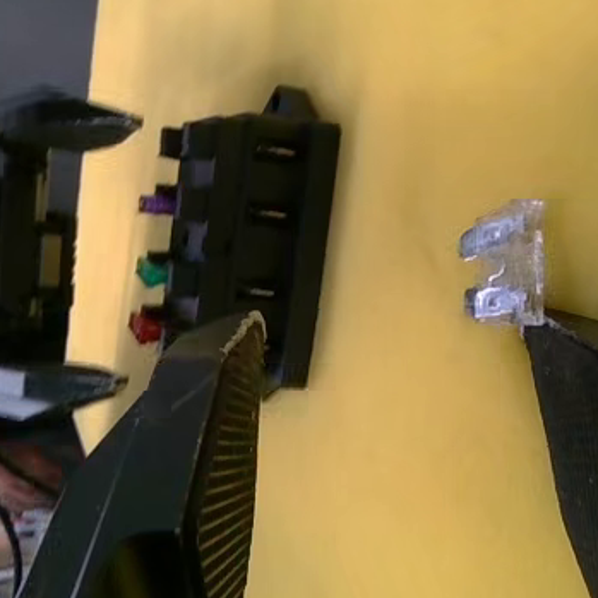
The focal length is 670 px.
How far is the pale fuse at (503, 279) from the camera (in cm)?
10.5
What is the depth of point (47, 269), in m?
0.242
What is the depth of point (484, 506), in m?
0.106
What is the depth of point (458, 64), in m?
0.123
